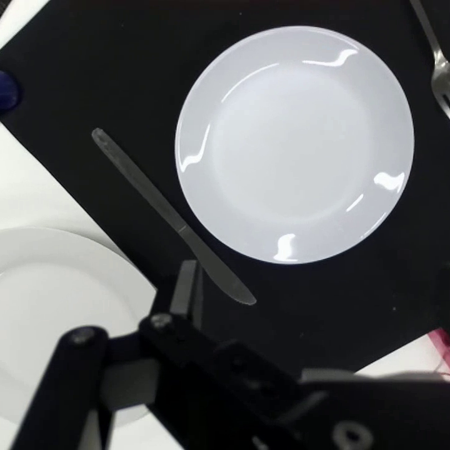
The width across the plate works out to 0.19 meters.
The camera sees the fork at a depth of 0.33 meters.
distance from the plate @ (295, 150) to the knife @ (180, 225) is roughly 0.12 meters
